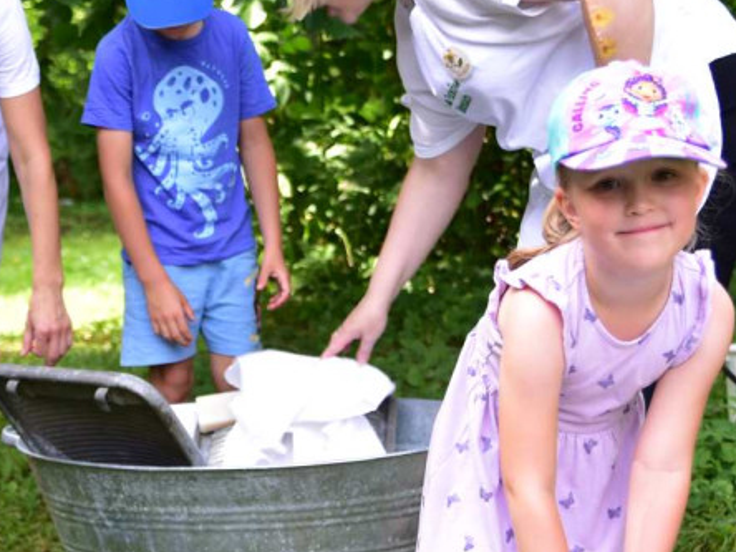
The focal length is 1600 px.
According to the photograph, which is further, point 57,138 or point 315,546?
point 57,138

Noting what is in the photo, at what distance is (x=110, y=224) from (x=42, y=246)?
13.2m

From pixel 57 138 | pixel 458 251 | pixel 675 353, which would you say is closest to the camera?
pixel 675 353

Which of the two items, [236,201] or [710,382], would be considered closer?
[710,382]

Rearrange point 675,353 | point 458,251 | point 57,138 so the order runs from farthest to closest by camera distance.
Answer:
1. point 57,138
2. point 458,251
3. point 675,353

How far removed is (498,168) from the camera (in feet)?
22.4

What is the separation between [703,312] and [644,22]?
524mm

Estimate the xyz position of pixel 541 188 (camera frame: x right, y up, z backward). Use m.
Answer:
(0.32, 0.16, -2.92)

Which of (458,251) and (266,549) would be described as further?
(458,251)

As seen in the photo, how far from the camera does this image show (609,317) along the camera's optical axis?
2303 millimetres

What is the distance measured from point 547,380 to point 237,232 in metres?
1.70

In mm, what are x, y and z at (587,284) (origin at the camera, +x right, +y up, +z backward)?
(315, -12, -2300)

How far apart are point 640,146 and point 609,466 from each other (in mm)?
684

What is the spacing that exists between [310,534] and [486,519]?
679 millimetres

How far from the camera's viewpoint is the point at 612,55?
8.52 feet

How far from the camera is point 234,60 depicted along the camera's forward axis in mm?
3834

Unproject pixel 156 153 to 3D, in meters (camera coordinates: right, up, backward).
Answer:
(-0.50, 0.29, -3.76)

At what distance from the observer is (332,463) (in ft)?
10.0

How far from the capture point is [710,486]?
385 centimetres

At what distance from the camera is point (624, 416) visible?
2582 mm

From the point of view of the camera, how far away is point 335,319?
6.71 meters

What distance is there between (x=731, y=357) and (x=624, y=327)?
2139 mm

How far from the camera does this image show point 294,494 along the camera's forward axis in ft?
10.1
